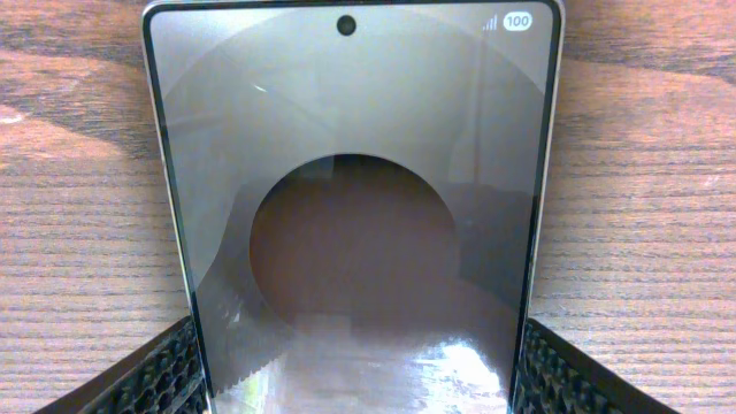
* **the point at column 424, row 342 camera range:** 9.4 cm
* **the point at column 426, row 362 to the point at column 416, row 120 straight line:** 6.1 cm
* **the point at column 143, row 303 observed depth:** 9.5 cm
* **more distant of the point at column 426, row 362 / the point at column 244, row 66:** The point at column 426, row 362
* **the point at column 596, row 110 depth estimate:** 8.0 cm
